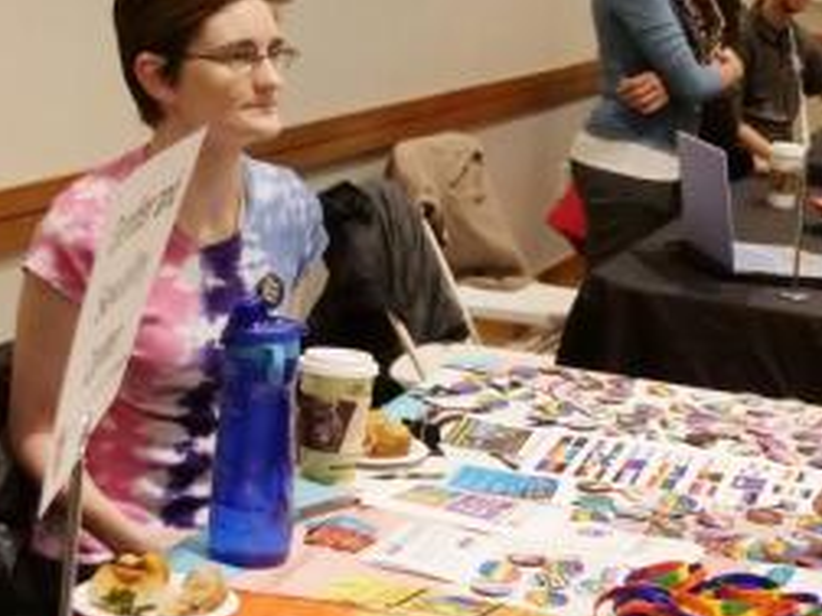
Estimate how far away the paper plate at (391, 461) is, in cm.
208.6
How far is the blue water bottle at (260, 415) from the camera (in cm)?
174.5
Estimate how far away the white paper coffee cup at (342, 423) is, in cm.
201.2
